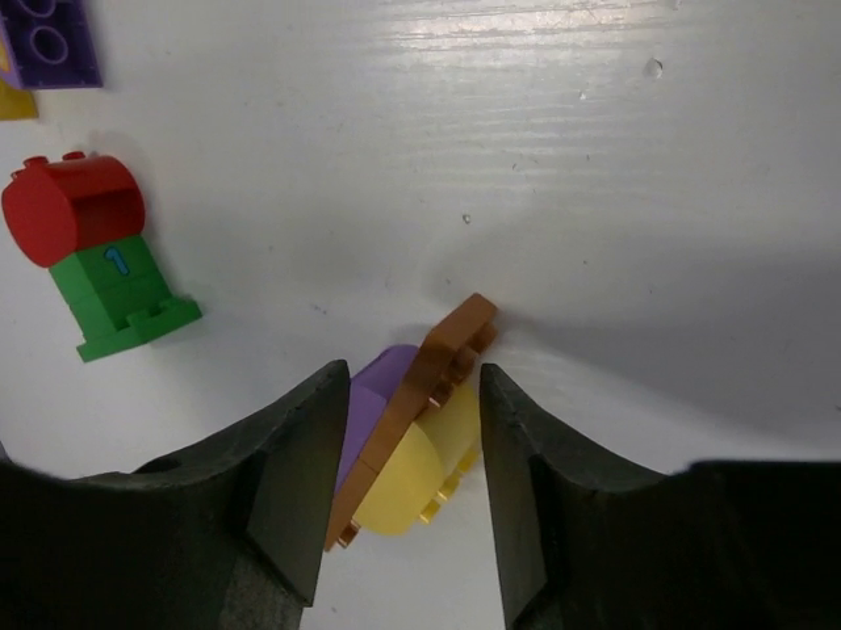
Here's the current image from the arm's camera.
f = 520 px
Which vertical edge of the frame is the closest one to the red lego located at x=80, y=202, right or left? Format: JSON
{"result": "left"}
When a scanner sweeps this picture from top to bottom, does it reach the purple lego located at x=45, y=33 earlier than the green brick located at x=95, y=269? Format: JSON
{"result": "yes"}
